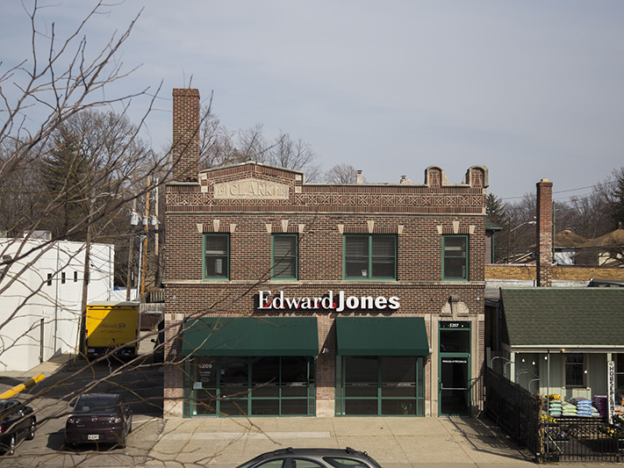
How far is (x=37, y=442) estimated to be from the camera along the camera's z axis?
18093 millimetres

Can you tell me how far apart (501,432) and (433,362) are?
3.23m

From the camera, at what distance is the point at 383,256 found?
21148 mm

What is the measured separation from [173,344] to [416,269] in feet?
29.0

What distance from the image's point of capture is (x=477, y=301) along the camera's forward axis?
68.9 ft

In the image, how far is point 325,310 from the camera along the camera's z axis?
20.9m

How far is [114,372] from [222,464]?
1313 cm

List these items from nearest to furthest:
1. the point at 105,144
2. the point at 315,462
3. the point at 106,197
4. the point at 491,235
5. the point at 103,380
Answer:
1. the point at 103,380
2. the point at 106,197
3. the point at 105,144
4. the point at 315,462
5. the point at 491,235

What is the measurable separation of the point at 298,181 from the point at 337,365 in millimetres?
6695

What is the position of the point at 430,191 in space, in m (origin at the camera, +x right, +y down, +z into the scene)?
(4.30, -1.53, 21.06)

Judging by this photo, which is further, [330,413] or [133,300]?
[133,300]

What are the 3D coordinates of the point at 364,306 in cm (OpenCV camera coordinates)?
(187, 256, 2070)

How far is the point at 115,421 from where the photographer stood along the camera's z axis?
1667cm

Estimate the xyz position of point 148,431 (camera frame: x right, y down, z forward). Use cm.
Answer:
(-528, 639, 1900)

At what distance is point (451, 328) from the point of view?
2103cm

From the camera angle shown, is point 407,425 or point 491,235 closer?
point 407,425

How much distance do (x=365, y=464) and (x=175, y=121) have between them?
46.8 feet

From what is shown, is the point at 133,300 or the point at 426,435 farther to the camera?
the point at 133,300

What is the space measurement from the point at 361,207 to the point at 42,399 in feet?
41.7

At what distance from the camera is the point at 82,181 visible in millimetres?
4582

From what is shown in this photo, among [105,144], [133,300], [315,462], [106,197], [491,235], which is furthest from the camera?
[133,300]

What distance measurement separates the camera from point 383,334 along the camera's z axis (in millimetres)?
20275

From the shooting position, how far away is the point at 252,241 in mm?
20837
